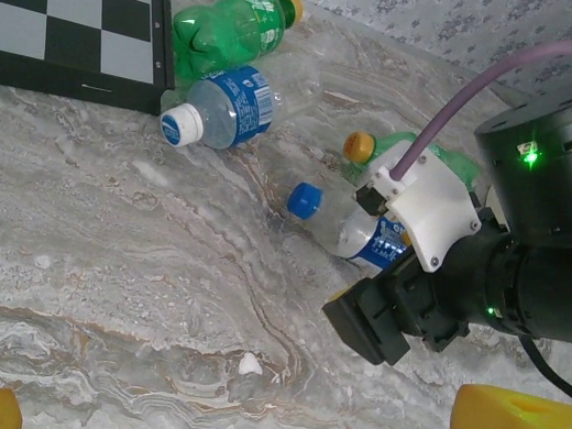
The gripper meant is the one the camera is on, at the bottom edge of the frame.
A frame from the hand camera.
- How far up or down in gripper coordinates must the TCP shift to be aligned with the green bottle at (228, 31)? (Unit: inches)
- Up by 3 in.
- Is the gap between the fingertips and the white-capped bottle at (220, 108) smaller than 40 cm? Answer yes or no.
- Yes.
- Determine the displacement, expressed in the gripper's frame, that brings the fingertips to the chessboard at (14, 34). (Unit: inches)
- Left by 6 in; up by 3 in; forward by 11 in.
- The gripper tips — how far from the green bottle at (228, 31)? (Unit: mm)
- 362 mm.
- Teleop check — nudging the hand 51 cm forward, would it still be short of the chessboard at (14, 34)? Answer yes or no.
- No.
